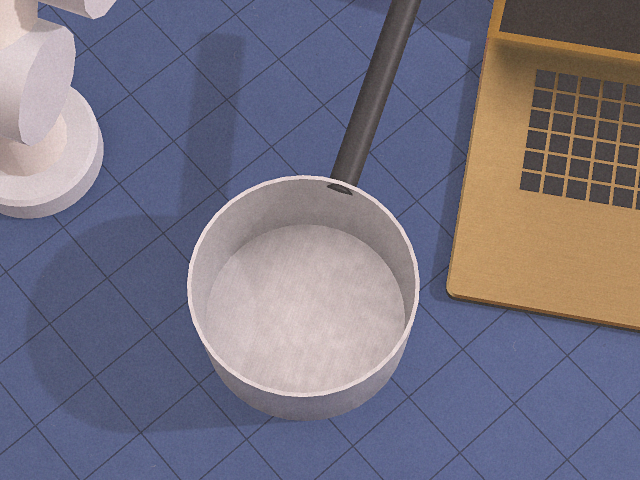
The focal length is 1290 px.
Query: How far does the pot at (x=311, y=273) lie from the point of view of this shot? Reply in plain English.
Result: About 40.9 inches.
Query: How far does the surface at (x=155, y=212) lie from the point of view of this shot? Reply in plain English.
Result: About 41.8 inches.
Query: How far does the surface at (x=560, y=78) lie from the point of view of this shot? Reply in plain English.
Result: About 42.8 inches.
Query: How far does the surface at (x=345, y=299) lie from the point of view of this shot? Reply in plain English.
Result: About 40.6 inches.
Query: How far does the surface at (x=566, y=155) lie from the point of view of this shot? Reply in plain English.
Result: About 41.9 inches.
